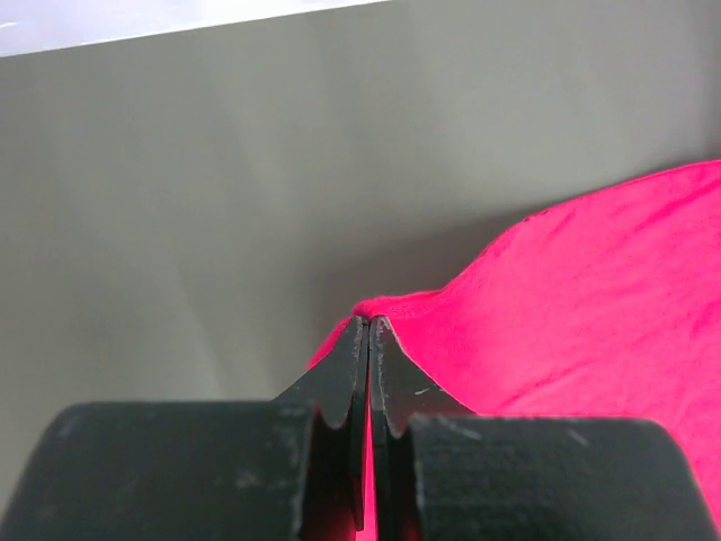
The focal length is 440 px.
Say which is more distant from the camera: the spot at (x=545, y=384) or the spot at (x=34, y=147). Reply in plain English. Between the spot at (x=545, y=384) and the spot at (x=34, y=147), the one lying at greater depth is the spot at (x=545, y=384).
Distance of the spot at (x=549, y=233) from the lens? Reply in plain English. Looking through the camera, the spot at (x=549, y=233) is about 28.3 centimetres away.
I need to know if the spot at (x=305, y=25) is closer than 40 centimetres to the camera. yes
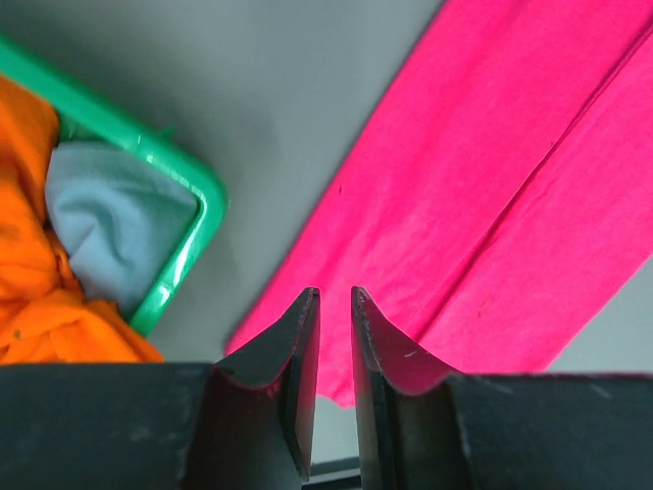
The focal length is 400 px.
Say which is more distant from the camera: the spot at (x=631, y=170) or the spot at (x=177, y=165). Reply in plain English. Between the spot at (x=631, y=170) and the spot at (x=177, y=165), the one lying at greater depth is the spot at (x=631, y=170).
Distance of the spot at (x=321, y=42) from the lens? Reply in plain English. Looking through the camera, the spot at (x=321, y=42) is about 22.1 centimetres away.
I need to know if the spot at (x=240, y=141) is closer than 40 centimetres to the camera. yes
